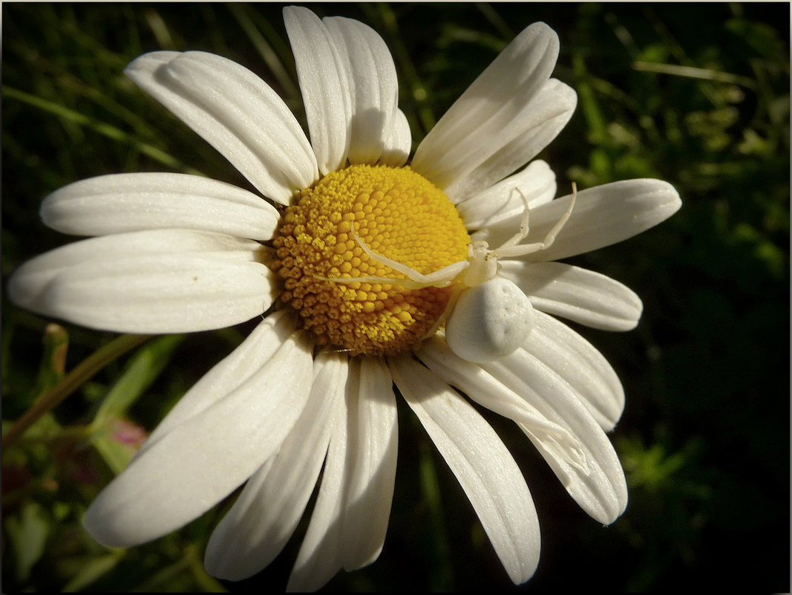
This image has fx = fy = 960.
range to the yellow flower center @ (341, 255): 3 in
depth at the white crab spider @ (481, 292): 3 in
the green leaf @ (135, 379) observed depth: 4 in
